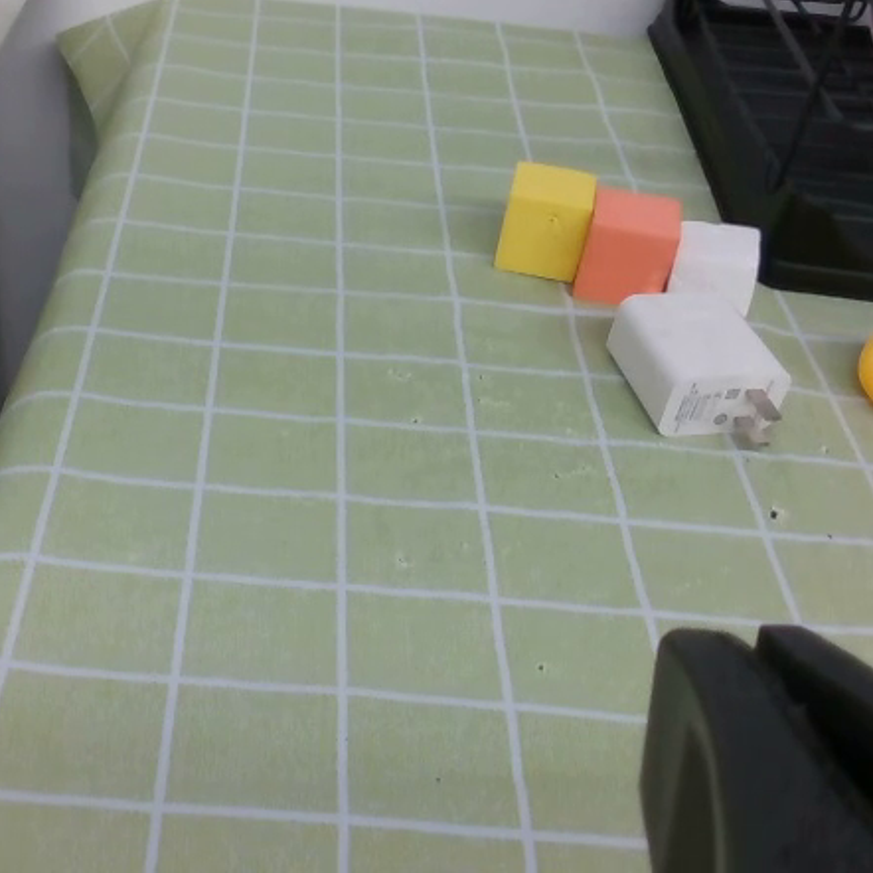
In terms of the image's left and right, which way does the yellow block located at (554,200) go to reach the white block located at (715,261)?
[A] left [B] right
Answer: B
Pick the yellow block located at (554,200) as your reference: is the white charger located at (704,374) to the left or to the right in the frame?
[A] left [B] right
Answer: B
Does the yellow block located at (554,200) measure less than 20mm in width?
[A] No [B] Yes
Answer: A
In this photo, which way must the rack located at (759,93) travel vertically to reach the white charger: up or down?
[A] down [B] up
Answer: A
Work out the camera-relative left/right, up/down and forward/back move that takes the yellow block located at (554,200) to the spot where the rack located at (759,93) is.
[A] 142mm right / 83mm up / 143mm forward [B] 142mm left / 83mm down / 143mm forward [C] 142mm left / 83mm up / 143mm forward [D] 142mm right / 83mm down / 143mm forward
Answer: A
Taking the white block located at (715,261) as the starting point, is the rack located at (759,93) up or down in the frame?
[A] up [B] down
Answer: A
The rack located at (759,93) stays where it is. Does the orange block located at (633,239) need to move up or down in the image to get there?
[A] up [B] down
Answer: A
Would the white charger turn out narrow enough for fingers spreading to 30mm?
[A] Yes [B] No
Answer: B
